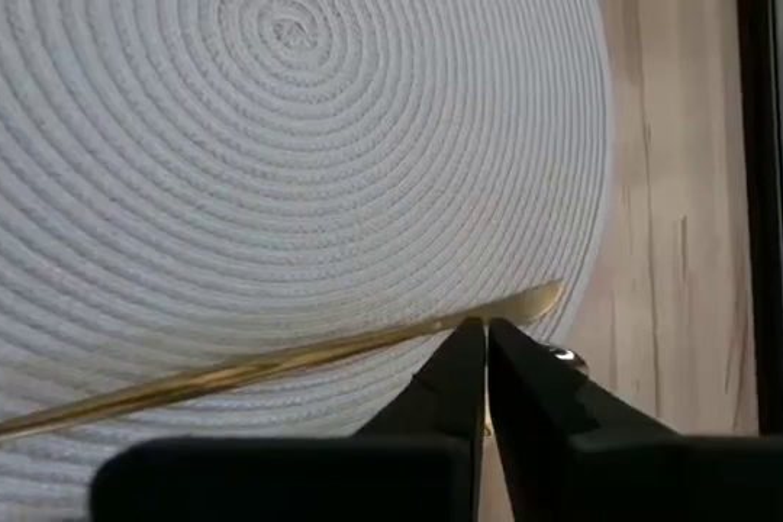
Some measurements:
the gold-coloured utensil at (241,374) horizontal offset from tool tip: left 7.7 centimeters
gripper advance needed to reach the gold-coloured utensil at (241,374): 3.5 centimeters
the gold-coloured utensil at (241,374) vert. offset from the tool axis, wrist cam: down 3.3 centimeters
